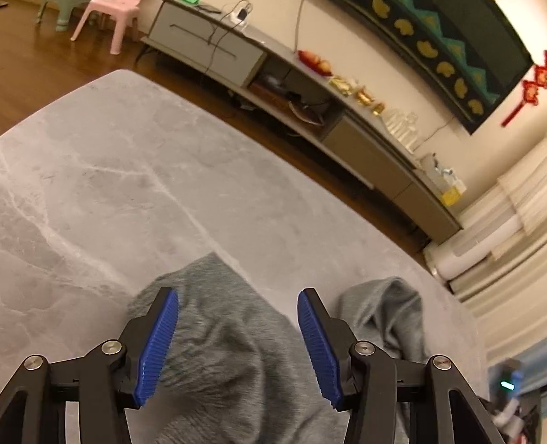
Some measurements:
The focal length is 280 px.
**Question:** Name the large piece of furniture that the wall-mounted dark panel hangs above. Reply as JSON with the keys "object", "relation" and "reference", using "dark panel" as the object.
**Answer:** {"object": "dark panel", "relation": "above", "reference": "long cabinet"}

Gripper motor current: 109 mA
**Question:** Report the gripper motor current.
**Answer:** 109 mA

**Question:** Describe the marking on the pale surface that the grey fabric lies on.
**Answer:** Light, marble-like veins

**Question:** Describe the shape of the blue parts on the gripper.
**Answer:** Pointed, tapering fingers

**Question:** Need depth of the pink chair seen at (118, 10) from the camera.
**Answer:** It's 3.4 ft away.

